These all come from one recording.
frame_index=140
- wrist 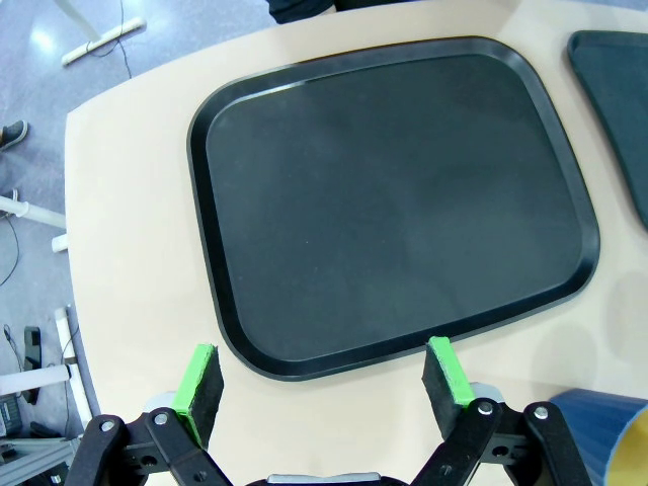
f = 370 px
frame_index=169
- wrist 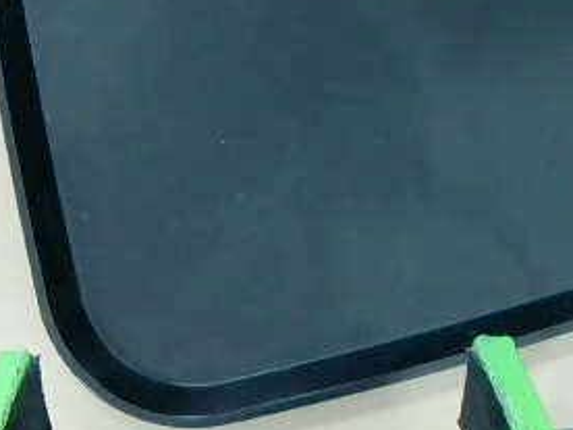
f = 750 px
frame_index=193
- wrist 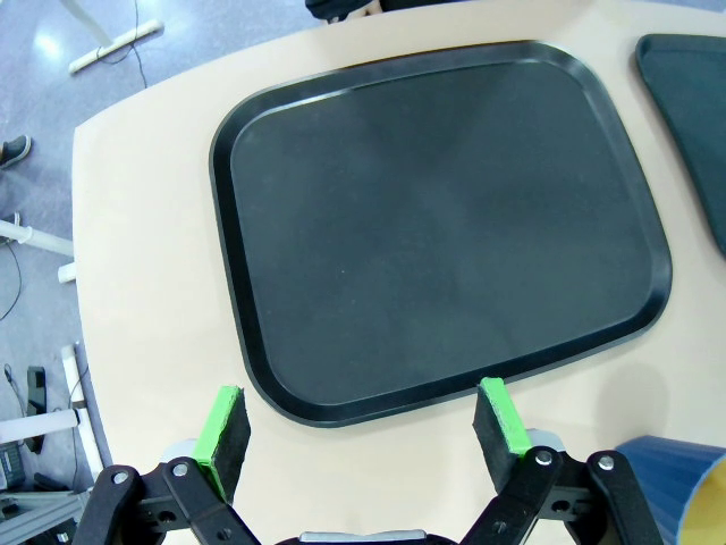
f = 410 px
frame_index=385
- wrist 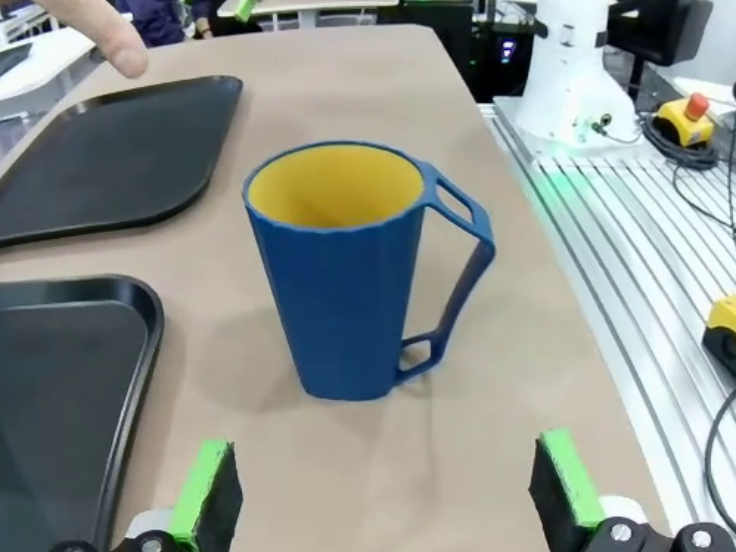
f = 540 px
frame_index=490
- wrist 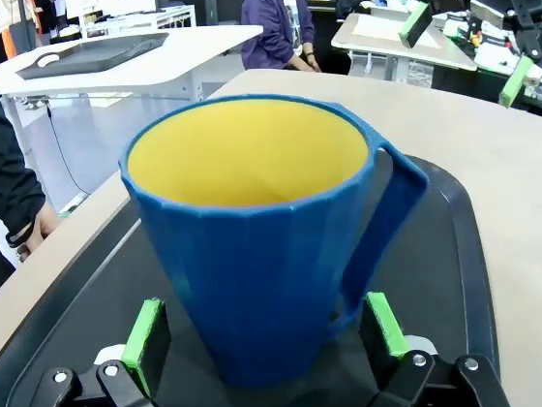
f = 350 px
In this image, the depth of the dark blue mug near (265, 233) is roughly 8cm.
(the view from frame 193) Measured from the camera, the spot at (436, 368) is 28cm away.
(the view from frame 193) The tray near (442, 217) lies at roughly 30cm from the camera.
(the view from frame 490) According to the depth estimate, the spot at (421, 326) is 18cm from the camera.
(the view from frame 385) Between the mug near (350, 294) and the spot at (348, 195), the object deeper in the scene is the spot at (348, 195).
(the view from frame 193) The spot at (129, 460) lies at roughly 29cm from the camera.
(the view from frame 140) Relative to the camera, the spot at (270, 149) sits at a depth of 31cm.
